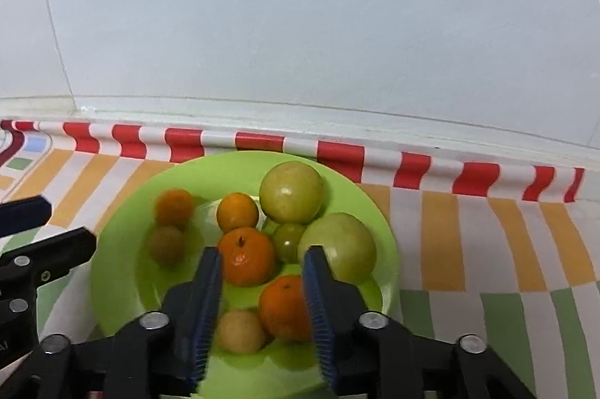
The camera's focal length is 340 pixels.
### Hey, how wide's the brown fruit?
My estimate is 2.8 centimeters.

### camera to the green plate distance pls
Close to 21.9 centimeters.

